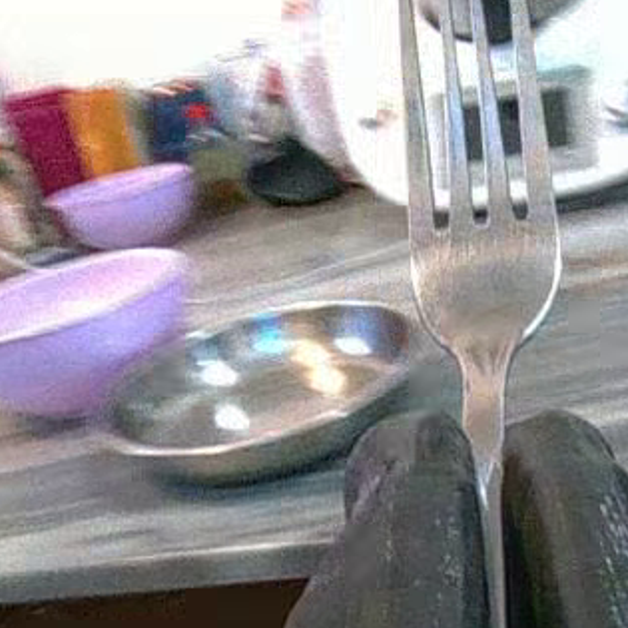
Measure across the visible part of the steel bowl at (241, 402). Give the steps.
True span ~ 13.9 cm
Edges: (106, 441), (422, 350)
Apparent span = sqrt((422 - 106)**2 + (441 - 350)**2) = 329 px
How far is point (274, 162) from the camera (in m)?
0.813
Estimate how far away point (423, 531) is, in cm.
6.8
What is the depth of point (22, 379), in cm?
40.3
